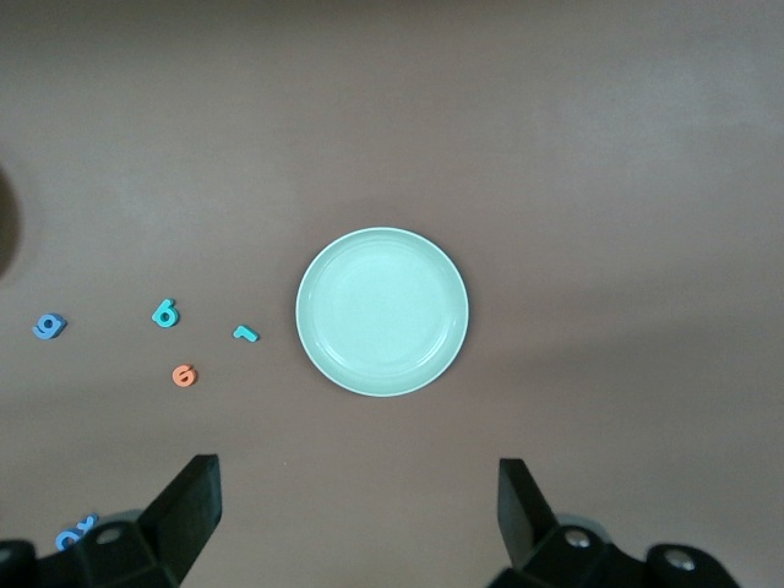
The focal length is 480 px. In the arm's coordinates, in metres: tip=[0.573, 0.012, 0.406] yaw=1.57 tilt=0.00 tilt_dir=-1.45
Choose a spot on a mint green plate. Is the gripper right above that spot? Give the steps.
Mint green plate: at (382, 299)
Spot straight below the gripper: (383, 306)
Gap right in the picture ≈ -0.001 m
Gap up in the picture ≈ 0.009 m
Picture right, in the arm's axes = (cos(yaw), sin(yaw)) = (cos(1.57), sin(1.57)) = (0.001, 1.000)
Picture up, in the arm's axes = (-sin(yaw), cos(yaw)) = (-1.000, 0.001)
Move = gap right * picture right + gap up * picture up = -0.001 * (0.001, 1.000) + 0.009 * (-1.000, 0.001) = (-0.009, -0.001) m
New position = tip + move = (0.573, 0.012) + (-0.009, -0.001) = (0.564, 0.011) m
Length of the move = sqrt((-0.009)^2 + (-0.001)^2) = 0.009 m
Lined up (within 0.02 m)? 0.009 < 0.02, so yes
